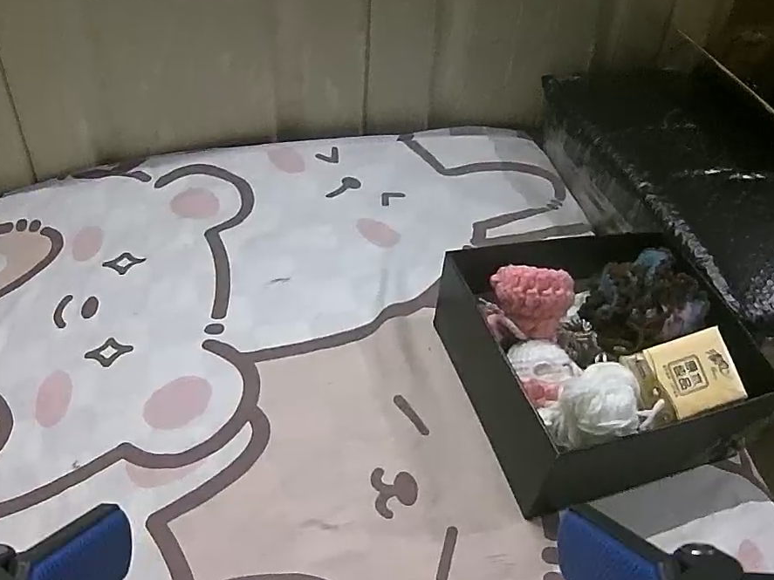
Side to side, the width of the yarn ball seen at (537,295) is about 0.05 metres.
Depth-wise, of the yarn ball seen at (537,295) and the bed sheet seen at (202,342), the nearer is the yarn ball.
